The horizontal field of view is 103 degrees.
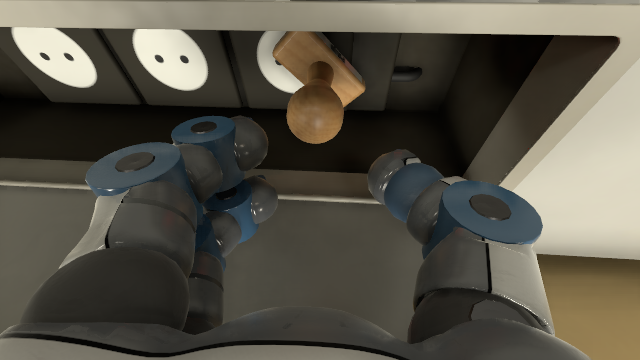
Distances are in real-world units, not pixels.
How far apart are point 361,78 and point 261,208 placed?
4.74 inches

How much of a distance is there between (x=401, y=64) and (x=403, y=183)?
14.6 cm

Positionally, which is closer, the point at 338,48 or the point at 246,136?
the point at 246,136

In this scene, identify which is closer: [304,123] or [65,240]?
[304,123]

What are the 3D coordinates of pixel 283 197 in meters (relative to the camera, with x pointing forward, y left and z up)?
(0.162, 0.023, -0.011)

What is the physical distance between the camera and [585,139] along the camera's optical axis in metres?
0.11

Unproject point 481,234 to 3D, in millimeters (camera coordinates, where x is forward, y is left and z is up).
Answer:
(67, -43, -14)

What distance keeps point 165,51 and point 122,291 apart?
0.19 meters

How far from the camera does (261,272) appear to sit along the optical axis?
143 mm

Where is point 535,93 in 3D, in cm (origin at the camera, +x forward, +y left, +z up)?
(11.6, -9.8, 3.9)

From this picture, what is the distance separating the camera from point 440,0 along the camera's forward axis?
3.03 inches

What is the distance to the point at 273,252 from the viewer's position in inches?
5.82

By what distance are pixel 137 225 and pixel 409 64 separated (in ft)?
0.68

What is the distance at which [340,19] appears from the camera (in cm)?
8.1

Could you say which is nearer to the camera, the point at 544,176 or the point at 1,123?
the point at 544,176

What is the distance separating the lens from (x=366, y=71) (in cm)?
19.0

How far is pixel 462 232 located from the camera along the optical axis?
0.07 metres

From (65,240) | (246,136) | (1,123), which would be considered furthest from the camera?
(1,123)

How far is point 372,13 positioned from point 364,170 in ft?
0.39

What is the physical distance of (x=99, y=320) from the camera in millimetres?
40

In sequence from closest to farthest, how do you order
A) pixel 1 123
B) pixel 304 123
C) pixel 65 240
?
pixel 304 123, pixel 65 240, pixel 1 123

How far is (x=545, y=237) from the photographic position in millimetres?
180

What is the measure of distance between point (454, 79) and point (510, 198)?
15.8 centimetres
